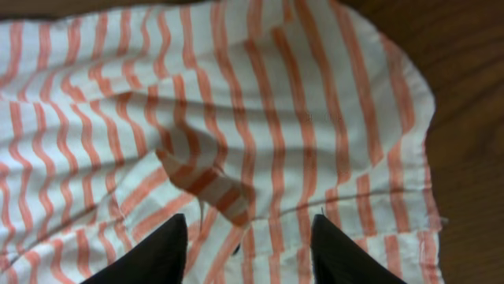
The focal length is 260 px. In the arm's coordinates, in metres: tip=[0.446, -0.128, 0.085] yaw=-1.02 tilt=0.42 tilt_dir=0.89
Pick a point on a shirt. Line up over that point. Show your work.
Shirt: pixel (235, 118)
Where the gripper would land: (268, 185)
Error right in the image ≈ -0.025 m
Error up in the image ≈ 0.048 m
Image right, in the arm's axes = (cos(yaw), sin(yaw)) = (cos(-1.02), sin(-1.02)) = (0.523, -0.852)
Image up, in the arm's axes = (-sin(yaw), cos(yaw)) = (0.852, 0.523)
Move = error right * image right + error up * image up = -0.025 * (0.523, -0.852) + 0.048 * (0.852, 0.523) = (0.028, 0.046) m
Target = tip + move = (0.446, -0.128) + (0.028, 0.046) = (0.474, -0.082) m
Length of the move = sqrt(0.028^2 + 0.046^2) = 0.054 m
Already lined up (within 0.02 m)? 0.054 >= 0.02, so no
